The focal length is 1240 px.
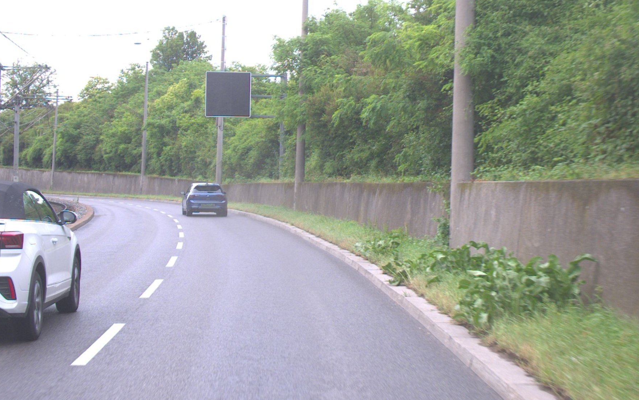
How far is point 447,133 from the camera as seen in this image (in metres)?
28.6

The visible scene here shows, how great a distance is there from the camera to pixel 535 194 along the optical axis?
15796 millimetres

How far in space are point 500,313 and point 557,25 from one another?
34.0 feet

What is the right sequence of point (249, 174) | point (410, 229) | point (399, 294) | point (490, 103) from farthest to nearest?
point (249, 174) > point (410, 229) > point (490, 103) > point (399, 294)

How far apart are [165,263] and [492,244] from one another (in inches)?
323

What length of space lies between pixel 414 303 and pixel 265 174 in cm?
5617

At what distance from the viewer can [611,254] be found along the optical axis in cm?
1184

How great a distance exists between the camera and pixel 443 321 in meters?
12.6

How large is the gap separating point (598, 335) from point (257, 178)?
5946cm

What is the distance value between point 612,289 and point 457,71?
495 inches

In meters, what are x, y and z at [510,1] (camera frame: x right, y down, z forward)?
(3.21, -3.30, 20.73)

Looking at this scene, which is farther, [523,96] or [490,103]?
[490,103]

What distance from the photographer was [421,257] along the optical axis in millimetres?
20096

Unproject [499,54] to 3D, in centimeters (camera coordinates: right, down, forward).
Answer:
(298, -238, 2046)

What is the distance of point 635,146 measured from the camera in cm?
1481

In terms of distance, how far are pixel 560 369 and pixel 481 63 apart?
1210 centimetres

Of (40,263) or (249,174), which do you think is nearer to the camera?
(40,263)

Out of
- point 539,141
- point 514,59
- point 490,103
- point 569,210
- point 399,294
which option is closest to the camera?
point 569,210

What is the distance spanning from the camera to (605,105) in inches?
630

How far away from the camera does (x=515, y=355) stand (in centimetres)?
1005

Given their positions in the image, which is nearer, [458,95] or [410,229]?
[458,95]

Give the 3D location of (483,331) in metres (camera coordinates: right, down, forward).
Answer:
(1.53, 1.22, 11.57)

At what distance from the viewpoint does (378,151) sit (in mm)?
40071
